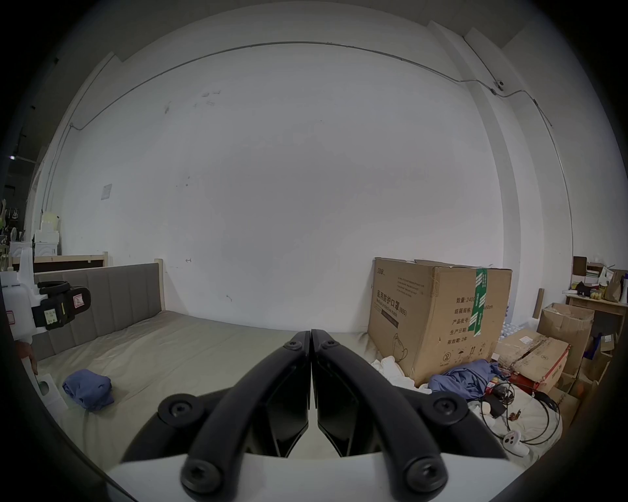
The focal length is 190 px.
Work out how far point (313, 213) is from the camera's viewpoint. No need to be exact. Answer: 1127 millimeters.
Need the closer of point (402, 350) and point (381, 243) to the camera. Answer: Point (402, 350).
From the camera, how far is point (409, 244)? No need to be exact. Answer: 1139 millimeters.
